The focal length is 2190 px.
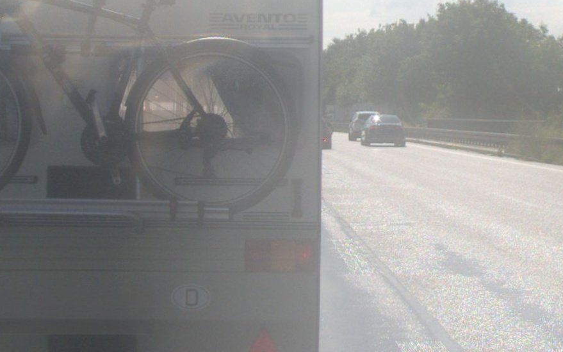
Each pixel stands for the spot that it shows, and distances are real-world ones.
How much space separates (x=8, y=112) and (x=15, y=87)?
0.60 ft

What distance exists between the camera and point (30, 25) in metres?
8.95

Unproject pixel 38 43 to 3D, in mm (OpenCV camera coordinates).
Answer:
(-980, -530, 8821)

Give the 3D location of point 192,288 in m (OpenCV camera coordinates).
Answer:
(-0.37, 0.47, 9.14)

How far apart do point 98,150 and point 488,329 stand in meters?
6.89

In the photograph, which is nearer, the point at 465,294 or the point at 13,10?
the point at 13,10

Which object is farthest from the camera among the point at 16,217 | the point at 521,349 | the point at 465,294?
the point at 465,294

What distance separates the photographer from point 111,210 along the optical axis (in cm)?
889

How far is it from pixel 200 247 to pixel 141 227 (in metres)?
0.44

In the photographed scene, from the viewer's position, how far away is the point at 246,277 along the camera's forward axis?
360 inches

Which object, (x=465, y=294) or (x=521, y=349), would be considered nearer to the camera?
(x=521, y=349)

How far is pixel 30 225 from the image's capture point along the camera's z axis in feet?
28.6

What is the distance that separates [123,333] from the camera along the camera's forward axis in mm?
9188

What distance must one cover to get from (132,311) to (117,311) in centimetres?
7

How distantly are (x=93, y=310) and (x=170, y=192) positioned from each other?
0.82 metres

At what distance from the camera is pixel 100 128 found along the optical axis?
29.6ft

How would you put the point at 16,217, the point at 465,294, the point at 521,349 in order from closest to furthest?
the point at 16,217, the point at 521,349, the point at 465,294

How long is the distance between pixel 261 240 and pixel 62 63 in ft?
3.62

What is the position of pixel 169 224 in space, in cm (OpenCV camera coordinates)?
(-45, 19, 881)

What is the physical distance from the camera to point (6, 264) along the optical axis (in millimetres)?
9096

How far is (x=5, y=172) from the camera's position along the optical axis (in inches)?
355

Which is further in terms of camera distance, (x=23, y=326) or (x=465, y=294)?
(x=465, y=294)

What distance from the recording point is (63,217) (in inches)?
345
